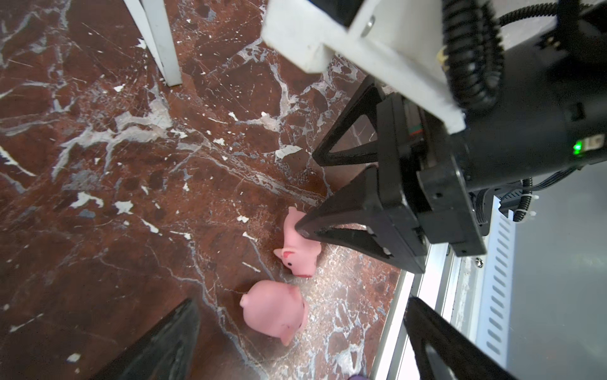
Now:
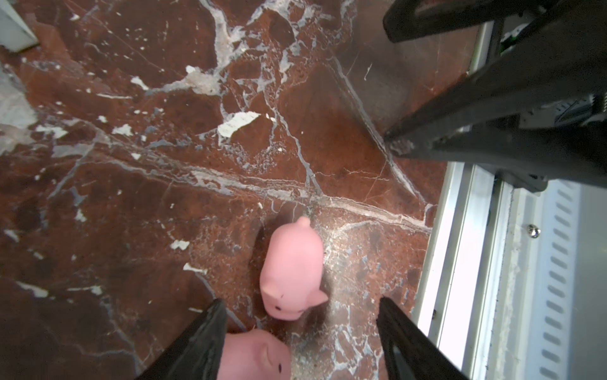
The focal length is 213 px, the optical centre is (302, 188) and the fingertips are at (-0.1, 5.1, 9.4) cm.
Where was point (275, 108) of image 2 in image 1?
[312, 146]
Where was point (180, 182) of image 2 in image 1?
[248, 179]
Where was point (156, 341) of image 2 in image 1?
[218, 279]
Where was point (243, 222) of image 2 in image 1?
[284, 213]
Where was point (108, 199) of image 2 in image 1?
[204, 180]
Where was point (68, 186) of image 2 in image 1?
[182, 167]
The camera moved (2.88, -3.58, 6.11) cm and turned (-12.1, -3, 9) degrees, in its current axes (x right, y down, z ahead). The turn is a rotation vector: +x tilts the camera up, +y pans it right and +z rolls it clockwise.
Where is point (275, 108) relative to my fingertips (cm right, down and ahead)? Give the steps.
Match in image 1: (312, 146)
Lens distortion: small
Corrected for the turn = (312, 146) rotated by (12.1, 3, -9) degrees = (313, 94)
Disparity in x = 313 − 275 = 38 px
Pixels from centre = 313 − 302 = 11 px
Depth = (focal length × move right − pixels from centre × move ahead) / disparity = (213 × 2.88 − 11 × 6.11) / 38 = (613.44 − 67.21) / 38 = 546.23 / 38 = 14.4 cm
Right of the camera ≈ -1.8 cm
Down from the camera ≈ -5.1 cm
From the fingertips = (right, down, depth) − fingertips = (-1.8, -5.1, 14.4) − (-0.1, 5.1, 9.4) = (-1.7, -10.2, 5.0) cm
Would the fingertips close on that exact spot? no
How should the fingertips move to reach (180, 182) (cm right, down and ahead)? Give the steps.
Match in image 1: (248, 179)
Lens distortion: small
Corrected for the turn = (248, 179) rotated by (12.1, 3, -9) degrees = (254, 141)
Disparity in x = 254 − 180 = 74 px
Pixels from centre = 254 − 302 = -48 px
Depth = (focal length × move right − pixels from centre × move ahead) / disparity = (213 × 2.88 − (-48) × 6.11) / 74 = (613.44 − (-293.28)) / 74 = 906.72 / 74 = 12.3 cm
Right of the camera = (x − centre x) × depth / focal length = (180 − 302) × 12.3 / 213 = -7.0 cm
Down from the camera = (y − centre y) × depth / focal length = (182 − 188) × 12.3 / 213 = -0.3 cm
From the fingertips = (right, down, depth) − fingertips = (-7.0, -0.3, 12.3) − (-0.1, 5.1, 9.4) = (-6.9, -5.4, 2.9) cm
Would the fingertips close on that exact spot? no
